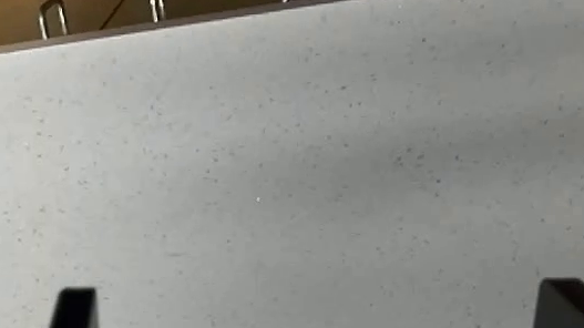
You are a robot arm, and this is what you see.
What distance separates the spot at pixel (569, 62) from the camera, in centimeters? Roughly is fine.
Roughly 56 centimeters from the viewpoint.
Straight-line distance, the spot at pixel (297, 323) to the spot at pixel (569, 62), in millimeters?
Around 251 millimeters.
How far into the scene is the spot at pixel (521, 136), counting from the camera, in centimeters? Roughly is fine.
Roughly 57 centimeters from the viewpoint.
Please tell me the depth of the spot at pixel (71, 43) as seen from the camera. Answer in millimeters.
The camera is 523 millimeters from the spot at pixel (71, 43).
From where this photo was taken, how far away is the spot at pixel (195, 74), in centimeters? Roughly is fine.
It's 54 centimeters away.
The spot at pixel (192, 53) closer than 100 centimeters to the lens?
yep
